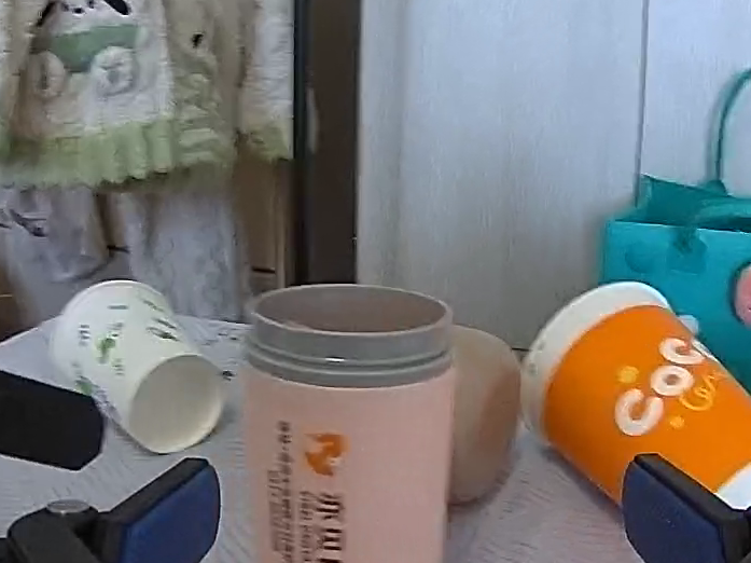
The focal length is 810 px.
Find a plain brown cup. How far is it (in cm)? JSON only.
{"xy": [485, 428], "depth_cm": 31.8}
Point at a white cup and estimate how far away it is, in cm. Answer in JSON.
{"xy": [135, 364], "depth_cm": 35.1}
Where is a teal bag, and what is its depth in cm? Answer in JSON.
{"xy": [749, 288], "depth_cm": 71.3}
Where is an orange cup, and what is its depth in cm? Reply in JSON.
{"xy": [668, 401], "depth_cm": 30.1}
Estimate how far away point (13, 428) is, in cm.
15.1
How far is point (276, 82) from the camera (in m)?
0.947
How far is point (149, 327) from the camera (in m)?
0.370
